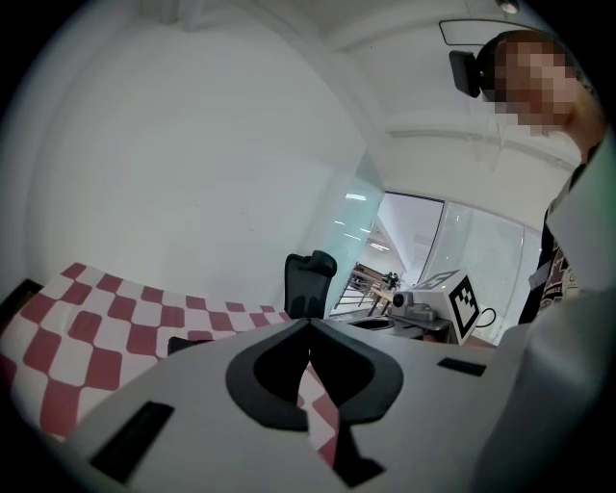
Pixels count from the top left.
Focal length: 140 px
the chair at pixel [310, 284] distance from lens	1082 mm
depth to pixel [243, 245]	1024 mm
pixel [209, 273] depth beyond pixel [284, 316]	328 mm
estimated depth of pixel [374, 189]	1882 mm
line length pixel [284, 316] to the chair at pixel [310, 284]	510 mm
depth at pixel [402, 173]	1902 mm
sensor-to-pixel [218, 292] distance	992 mm
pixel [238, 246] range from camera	1000 mm
